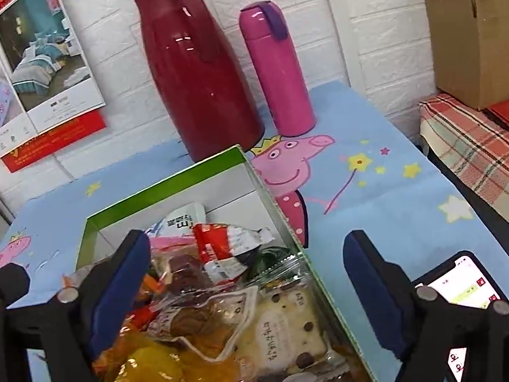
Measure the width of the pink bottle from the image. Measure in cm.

6.0 centimetres

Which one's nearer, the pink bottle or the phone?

the phone

